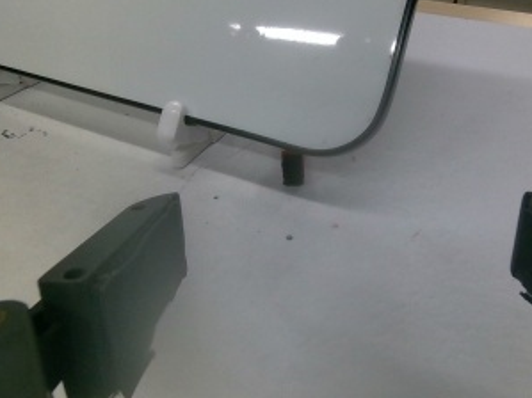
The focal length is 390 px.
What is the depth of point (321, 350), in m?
0.140
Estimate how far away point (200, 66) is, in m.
0.196
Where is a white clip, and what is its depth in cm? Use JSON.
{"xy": [180, 135], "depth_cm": 20.1}
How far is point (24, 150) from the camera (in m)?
0.229
